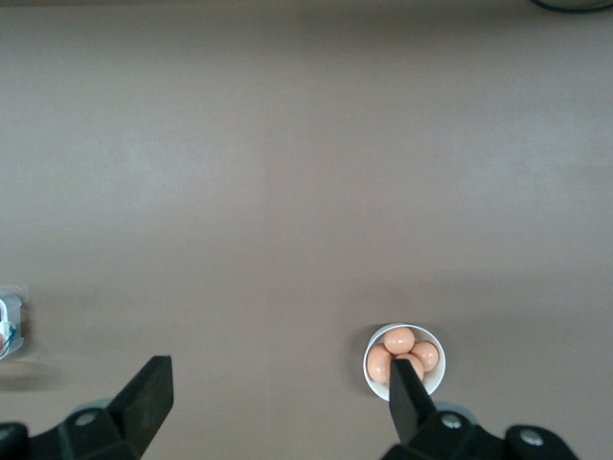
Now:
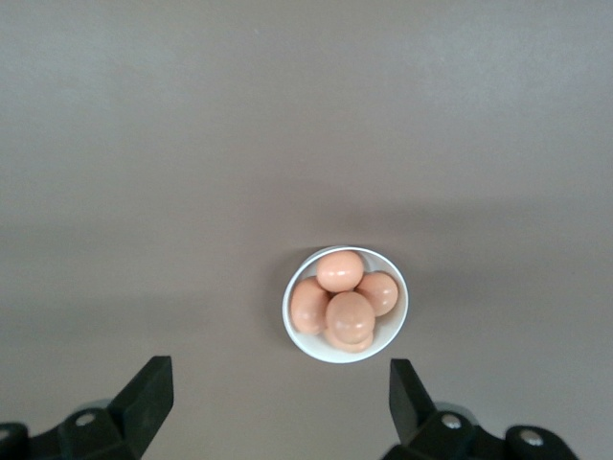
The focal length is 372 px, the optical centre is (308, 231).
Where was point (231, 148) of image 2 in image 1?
[330, 261]
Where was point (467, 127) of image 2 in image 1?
[479, 246]
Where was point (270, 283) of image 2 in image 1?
[352, 347]
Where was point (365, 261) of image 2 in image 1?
[415, 334]
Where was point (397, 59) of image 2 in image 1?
[431, 208]
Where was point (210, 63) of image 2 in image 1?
[319, 213]
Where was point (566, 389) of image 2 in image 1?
[578, 439]
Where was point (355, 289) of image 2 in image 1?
[410, 352]
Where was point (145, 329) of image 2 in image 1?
[269, 377]
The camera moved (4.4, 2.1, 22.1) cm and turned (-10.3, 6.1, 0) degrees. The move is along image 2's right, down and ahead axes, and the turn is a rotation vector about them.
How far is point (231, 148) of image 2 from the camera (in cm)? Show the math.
Same point in image 1: (330, 261)
Lens distortion: small
Without the rotation = (330, 261) rotated by (10.3, -6.1, 0) degrees = (290, 194)
Parallax in x = 290 - 231 = 59 px
Pixels from centre = 290 - 308 = -18 px
Depth = (focal length * move right - pixels from centre * move ahead) / parallax = (372 * 4.4 - (-18) * 22.1) / 59 = (1636.8 - (-397.8)) / 59 = 2034.6 / 59 = 34.5 cm
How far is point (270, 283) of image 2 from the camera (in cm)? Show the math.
Same point in image 1: (352, 347)
Lens distortion: small
Without the rotation = (352, 347) rotated by (10.3, -6.1, 0) degrees = (311, 276)
Parallax in x = 311 - 270 = 41 px
Pixels from centre = 311 - 308 = 3 px
Depth = (focal length * move right - pixels from centre * move ahead) / parallax = (372 * 4.4 - 3 * 22.1) / 41 = (1636.8 - 66.3) / 41 = 1570.5 / 41 = 38.3 cm
